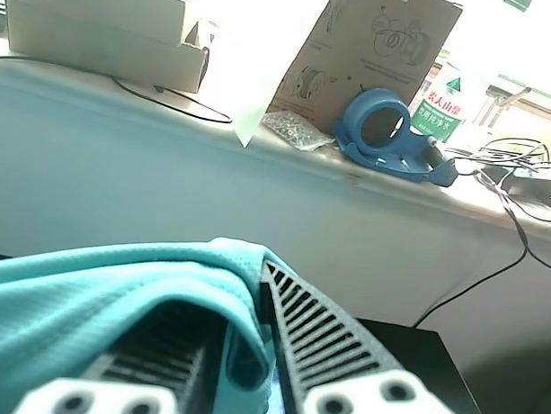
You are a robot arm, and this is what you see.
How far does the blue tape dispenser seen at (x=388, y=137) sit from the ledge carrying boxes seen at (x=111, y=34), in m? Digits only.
0.343

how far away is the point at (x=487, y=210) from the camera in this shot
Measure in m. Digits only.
0.539

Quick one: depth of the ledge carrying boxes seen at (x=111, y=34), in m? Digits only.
0.412

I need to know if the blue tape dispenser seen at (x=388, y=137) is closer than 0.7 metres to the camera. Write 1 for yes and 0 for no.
1

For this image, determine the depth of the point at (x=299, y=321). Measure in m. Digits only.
0.101

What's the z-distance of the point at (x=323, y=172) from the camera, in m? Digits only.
0.489

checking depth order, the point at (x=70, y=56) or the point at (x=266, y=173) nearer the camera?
point at (x=70, y=56)

